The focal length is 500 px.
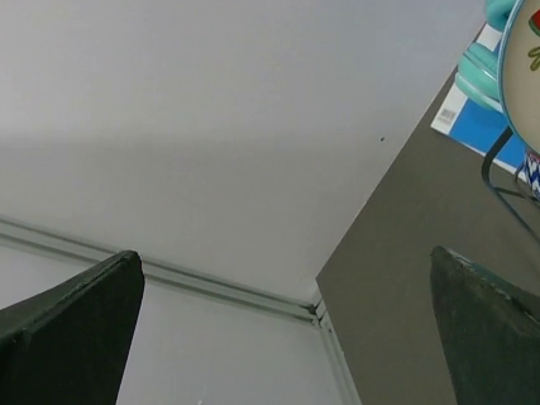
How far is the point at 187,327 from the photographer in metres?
0.74

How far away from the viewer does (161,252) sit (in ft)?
2.60

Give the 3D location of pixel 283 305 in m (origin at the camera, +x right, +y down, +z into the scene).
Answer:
(0.025, 0.182, 0.877)

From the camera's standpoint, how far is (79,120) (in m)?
0.66

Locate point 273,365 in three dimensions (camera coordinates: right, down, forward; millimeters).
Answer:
(6, 250, 764)

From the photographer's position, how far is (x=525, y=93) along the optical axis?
1.216 feet

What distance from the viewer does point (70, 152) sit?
2.234ft

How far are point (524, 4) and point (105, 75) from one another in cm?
49.1

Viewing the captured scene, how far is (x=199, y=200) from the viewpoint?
29.71 inches

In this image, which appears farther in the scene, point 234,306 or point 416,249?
point 234,306

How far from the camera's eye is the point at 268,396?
705 mm

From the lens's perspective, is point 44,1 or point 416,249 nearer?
point 44,1

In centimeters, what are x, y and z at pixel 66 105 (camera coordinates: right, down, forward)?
(-26.6, -12.7, 64.6)

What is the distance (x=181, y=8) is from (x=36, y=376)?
1.936 ft

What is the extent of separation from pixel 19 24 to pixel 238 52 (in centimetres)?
26.5

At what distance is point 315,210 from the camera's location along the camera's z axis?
2.628 ft

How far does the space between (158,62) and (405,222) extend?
400 millimetres

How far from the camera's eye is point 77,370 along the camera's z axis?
105mm

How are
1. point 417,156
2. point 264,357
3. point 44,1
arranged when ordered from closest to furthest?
point 44,1 < point 417,156 < point 264,357

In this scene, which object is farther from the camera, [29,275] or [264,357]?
[264,357]

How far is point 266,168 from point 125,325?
618 mm

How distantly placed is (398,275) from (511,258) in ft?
0.59

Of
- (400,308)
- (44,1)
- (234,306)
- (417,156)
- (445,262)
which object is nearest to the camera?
(445,262)
